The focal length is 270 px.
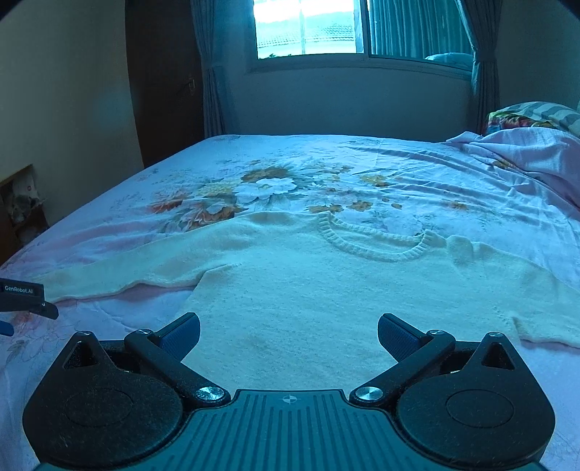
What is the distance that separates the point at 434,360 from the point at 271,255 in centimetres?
29.1

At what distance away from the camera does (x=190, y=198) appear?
22.44 inches

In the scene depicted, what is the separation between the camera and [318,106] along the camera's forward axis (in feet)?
5.455

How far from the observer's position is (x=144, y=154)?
7.573 ft

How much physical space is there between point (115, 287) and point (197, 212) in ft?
0.749

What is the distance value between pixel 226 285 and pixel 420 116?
5.847ft

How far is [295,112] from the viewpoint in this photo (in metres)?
1.723

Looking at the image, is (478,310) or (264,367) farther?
(478,310)

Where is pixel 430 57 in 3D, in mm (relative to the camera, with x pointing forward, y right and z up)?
(1588, 1167, 1602)

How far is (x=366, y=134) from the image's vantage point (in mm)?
1655

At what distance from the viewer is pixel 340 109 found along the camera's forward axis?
1.633 m

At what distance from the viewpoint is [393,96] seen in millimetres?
1493

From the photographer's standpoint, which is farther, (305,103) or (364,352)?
(305,103)

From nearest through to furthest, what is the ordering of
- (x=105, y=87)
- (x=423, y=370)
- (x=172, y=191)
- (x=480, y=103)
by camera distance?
(x=423, y=370) < (x=172, y=191) < (x=480, y=103) < (x=105, y=87)

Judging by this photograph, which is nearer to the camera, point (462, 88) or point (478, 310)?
point (478, 310)

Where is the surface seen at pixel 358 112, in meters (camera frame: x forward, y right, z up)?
(1.606, 0.459, 0.924)

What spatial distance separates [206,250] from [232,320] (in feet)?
0.515

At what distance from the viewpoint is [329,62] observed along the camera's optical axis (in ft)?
5.013

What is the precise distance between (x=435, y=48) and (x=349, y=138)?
8.263 ft

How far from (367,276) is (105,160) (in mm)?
2597

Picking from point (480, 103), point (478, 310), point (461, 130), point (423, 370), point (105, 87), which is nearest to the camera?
point (423, 370)

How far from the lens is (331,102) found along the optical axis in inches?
64.09

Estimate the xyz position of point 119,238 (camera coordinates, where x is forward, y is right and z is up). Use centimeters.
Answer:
(44.7, -32.7, 2.3)
